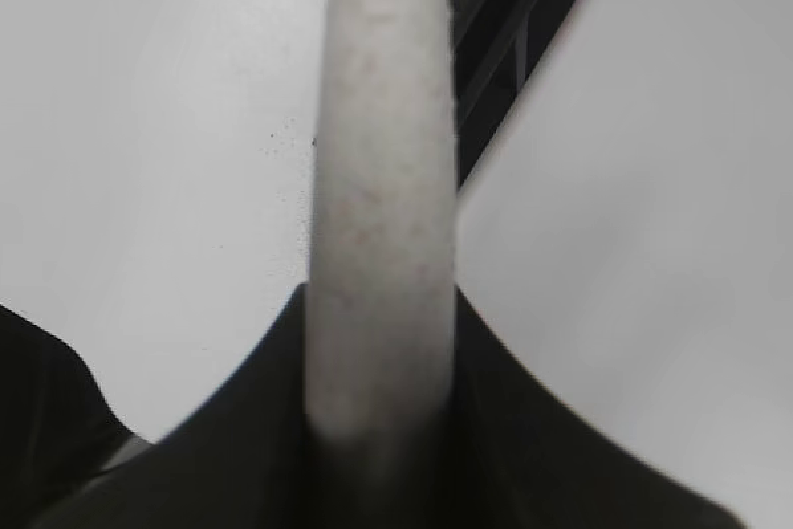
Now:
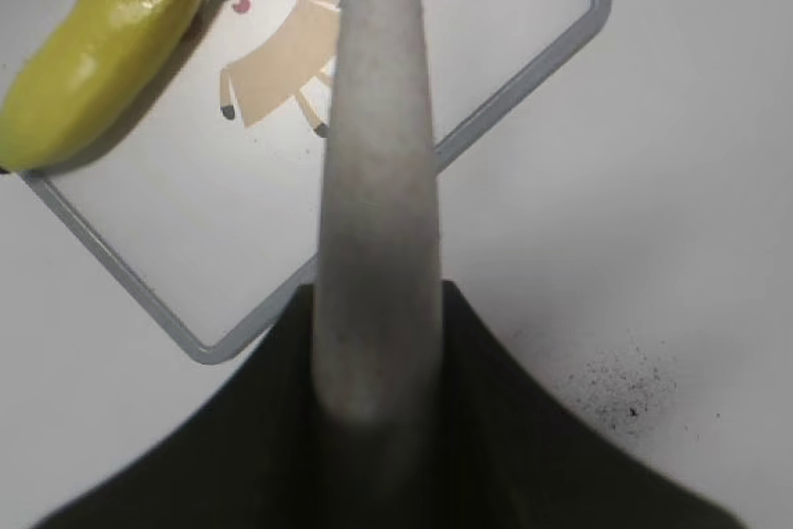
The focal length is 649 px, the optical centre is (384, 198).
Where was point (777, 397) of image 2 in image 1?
out of view
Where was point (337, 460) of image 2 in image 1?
on the gripper
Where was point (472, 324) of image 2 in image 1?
on the gripper
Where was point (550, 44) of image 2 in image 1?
out of view
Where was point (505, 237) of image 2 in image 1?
out of view
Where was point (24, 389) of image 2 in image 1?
[72, 31]
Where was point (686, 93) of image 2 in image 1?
out of view
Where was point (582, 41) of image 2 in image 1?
out of view
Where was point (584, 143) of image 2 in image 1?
out of view
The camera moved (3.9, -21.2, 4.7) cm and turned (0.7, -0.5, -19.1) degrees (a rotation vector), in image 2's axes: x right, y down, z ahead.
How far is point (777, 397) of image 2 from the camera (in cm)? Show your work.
In image 1: out of view, so can't triangulate
Depth ≈ 26.7 cm
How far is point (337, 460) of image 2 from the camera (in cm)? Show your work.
In image 1: it moves with the camera, so can't triangulate
Depth ≈ 7.8 cm
